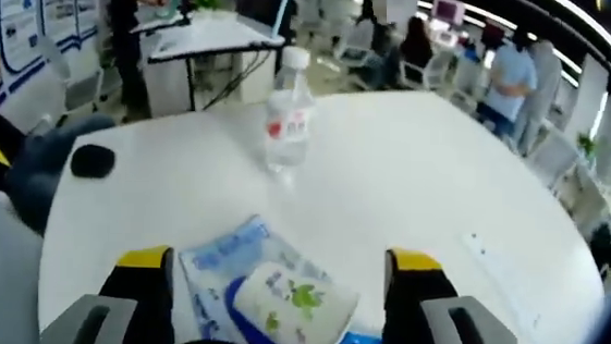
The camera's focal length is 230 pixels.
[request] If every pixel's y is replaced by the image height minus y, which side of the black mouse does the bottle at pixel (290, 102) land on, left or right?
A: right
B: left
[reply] A: right
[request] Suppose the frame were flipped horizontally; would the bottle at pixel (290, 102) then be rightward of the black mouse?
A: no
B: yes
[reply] A: no
